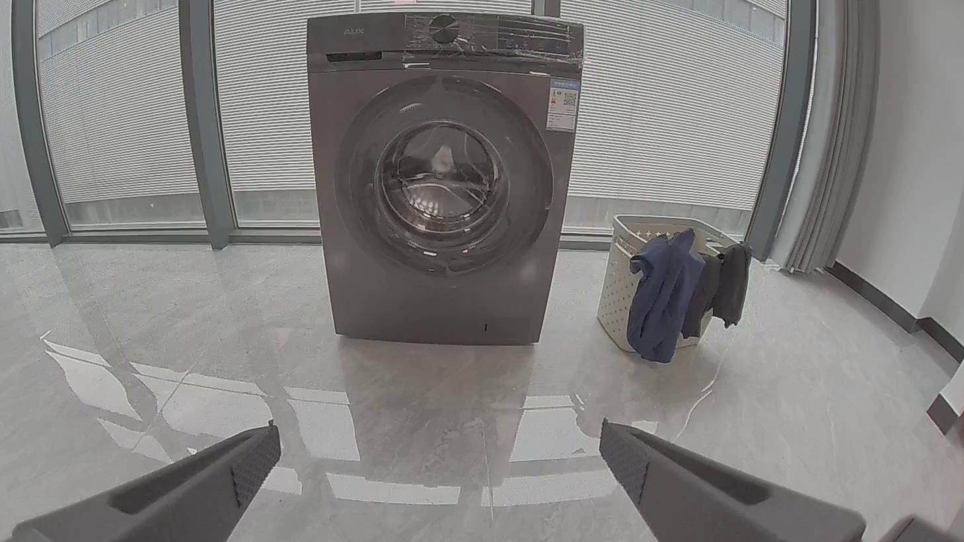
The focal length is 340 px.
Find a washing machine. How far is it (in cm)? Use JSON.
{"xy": [444, 119], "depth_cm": 68.9}
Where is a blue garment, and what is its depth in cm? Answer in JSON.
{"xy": [668, 263], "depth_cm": 73.1}
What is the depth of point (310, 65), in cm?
64.8
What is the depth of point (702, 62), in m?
1.233
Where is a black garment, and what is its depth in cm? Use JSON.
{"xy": [708, 284], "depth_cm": 75.5}
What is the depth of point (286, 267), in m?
1.378
